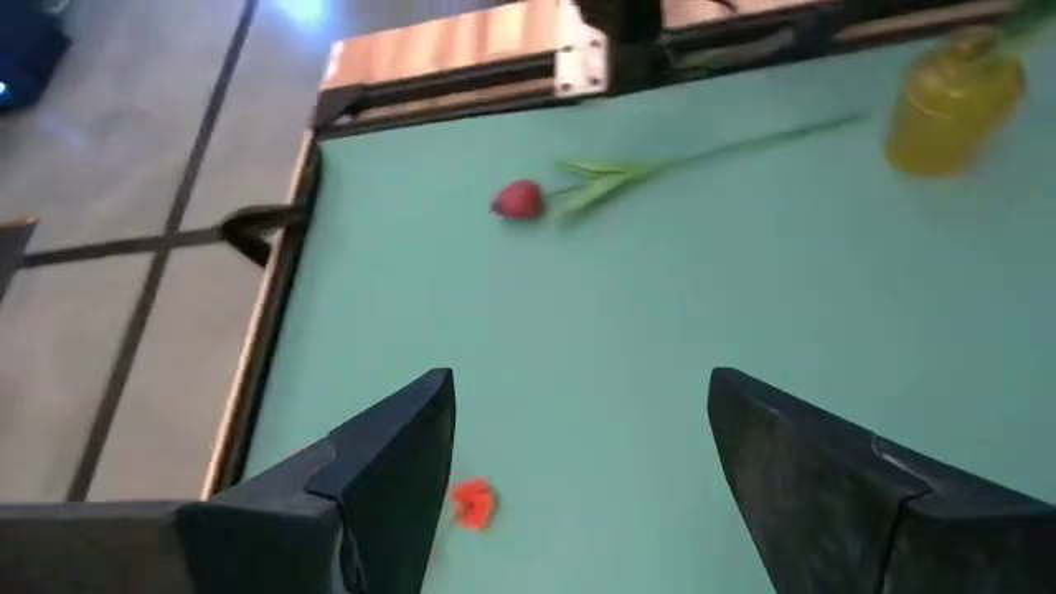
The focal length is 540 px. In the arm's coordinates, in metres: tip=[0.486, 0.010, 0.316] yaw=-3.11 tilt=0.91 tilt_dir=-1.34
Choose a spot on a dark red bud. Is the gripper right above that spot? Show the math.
Dark red bud: at (518, 202)
Where the gripper would land: (663, 550)
Error right in the picture: about -0.093 m
Error up in the picture: about 0.292 m
Picture right, in the arm's axes = (cos(yaw), sin(yaw)) = (cos(-3.11), sin(-3.11)) = (-1.000, -0.032)
Picture up, in the arm's axes = (-sin(yaw), cos(yaw)) = (0.032, -1.000)
Move = error right * picture right + error up * picture up = -0.093 * (-1.000, -0.032) + 0.292 * (0.032, -1.000) = (0.102, -0.289) m
Goal = tip + move = (0.486, 0.010) + (0.102, -0.289) = (0.588, -0.279) m
Distance to move = sqrt(0.102^2 + (-0.289)^2) = 0.306 m
Lined up (within 0.02 m)? 0.306 >= 0.02, so no
